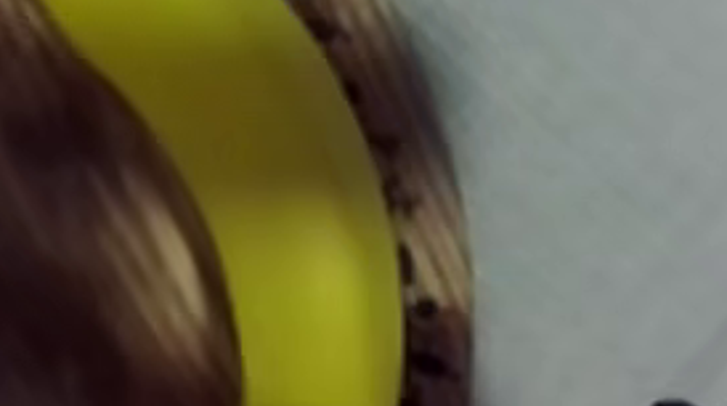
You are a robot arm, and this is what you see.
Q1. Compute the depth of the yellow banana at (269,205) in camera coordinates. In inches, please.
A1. About 7.9 inches.

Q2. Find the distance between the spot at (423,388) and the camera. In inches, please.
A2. About 9.0 inches.

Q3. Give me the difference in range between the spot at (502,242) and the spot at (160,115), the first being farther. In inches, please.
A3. About 1.5 inches.

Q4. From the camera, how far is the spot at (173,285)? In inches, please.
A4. About 8.9 inches.

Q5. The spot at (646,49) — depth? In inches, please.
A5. About 9.4 inches.

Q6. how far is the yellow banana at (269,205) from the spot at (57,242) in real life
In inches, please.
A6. About 2.1 inches.

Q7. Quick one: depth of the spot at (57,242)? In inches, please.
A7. About 8.7 inches.

